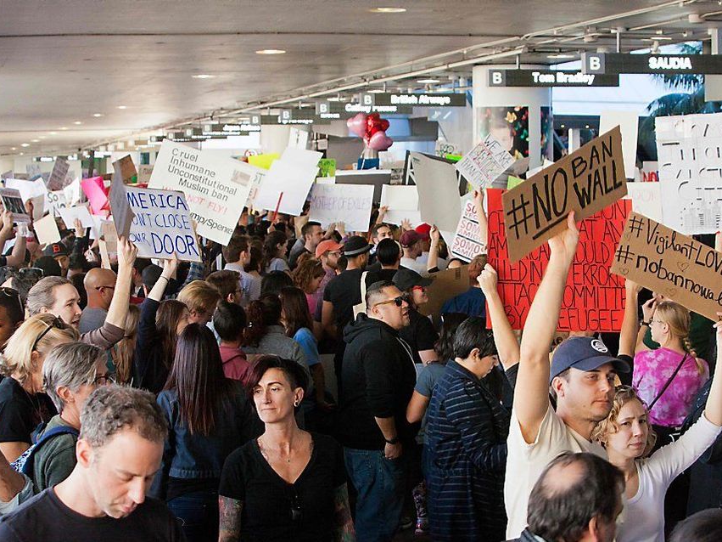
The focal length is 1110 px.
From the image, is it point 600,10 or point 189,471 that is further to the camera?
point 600,10

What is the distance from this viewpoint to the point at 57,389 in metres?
4.46

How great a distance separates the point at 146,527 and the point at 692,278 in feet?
10.2

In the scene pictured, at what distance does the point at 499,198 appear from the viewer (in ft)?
19.8

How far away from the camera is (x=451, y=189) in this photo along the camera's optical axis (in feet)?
40.3

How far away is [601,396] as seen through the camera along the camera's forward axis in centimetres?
418

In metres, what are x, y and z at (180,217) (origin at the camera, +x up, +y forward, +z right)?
(0.42, 8.82, -1.43)

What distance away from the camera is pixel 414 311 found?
7997mm

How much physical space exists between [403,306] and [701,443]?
2.51 metres

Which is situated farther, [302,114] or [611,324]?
[302,114]

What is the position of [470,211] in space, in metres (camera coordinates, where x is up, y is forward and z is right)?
(0.56, 10.34, 1.02)

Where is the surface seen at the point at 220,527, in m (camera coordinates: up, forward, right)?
(-1.10, 4.79, -0.61)

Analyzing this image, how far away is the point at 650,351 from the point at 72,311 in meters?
3.58

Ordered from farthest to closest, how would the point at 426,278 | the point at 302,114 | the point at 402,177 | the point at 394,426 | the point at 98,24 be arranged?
the point at 302,114
the point at 402,177
the point at 98,24
the point at 426,278
the point at 394,426

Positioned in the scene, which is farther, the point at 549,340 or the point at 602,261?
the point at 602,261

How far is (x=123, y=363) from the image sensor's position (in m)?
7.07

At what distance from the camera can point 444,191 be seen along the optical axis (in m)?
12.2

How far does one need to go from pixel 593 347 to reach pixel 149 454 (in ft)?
5.85

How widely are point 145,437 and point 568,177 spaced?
2.15 m

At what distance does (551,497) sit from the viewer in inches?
124

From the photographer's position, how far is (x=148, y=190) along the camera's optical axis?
347 inches

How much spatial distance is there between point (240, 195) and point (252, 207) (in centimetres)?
1698

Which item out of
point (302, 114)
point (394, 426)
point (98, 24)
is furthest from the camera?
point (302, 114)
